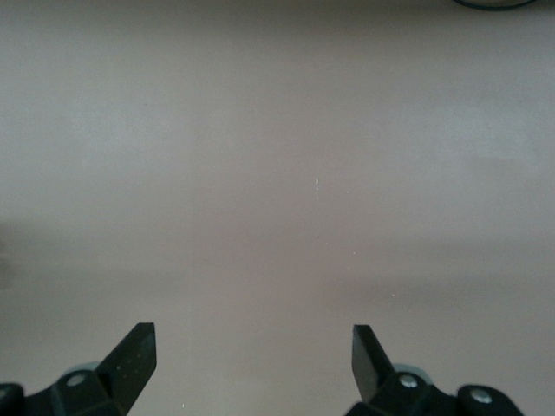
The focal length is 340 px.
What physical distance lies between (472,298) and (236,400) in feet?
1.493

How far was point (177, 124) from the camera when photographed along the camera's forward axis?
0.549m

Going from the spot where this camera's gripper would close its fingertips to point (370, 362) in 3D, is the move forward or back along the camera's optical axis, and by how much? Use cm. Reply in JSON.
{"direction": "back", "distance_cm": 4.6}

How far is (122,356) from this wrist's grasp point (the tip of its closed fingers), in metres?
0.064

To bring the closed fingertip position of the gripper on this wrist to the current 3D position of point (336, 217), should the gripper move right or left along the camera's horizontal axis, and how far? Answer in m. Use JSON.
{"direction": "right", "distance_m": 0.105}

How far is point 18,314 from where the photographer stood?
590 mm

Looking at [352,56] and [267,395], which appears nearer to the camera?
[352,56]

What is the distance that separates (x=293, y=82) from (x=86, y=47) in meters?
0.340

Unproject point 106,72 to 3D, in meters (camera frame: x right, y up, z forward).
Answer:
(-0.282, 0.223, 0.541)

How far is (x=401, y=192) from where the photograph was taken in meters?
0.557

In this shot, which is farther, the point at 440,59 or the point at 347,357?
the point at 347,357

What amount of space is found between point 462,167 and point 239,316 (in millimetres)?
453

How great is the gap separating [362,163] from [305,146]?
9.9cm

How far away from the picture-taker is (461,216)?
1.837 feet

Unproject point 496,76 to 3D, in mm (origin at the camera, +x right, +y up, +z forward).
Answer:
(347, 213, 533)

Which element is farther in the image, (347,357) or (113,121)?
(347,357)

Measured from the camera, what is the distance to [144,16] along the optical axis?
530 mm

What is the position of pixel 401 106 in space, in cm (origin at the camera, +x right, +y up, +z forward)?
(19.8, 16.7, 54.1)

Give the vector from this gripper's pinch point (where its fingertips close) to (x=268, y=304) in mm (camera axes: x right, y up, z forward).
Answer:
(-9, -106, 419)

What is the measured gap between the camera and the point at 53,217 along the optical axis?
570 mm

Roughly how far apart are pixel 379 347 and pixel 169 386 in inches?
23.46

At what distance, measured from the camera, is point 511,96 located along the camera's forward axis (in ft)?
1.758

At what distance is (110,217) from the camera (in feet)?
1.868

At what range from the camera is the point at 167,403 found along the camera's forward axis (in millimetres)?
605

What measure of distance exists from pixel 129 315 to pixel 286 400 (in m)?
0.319
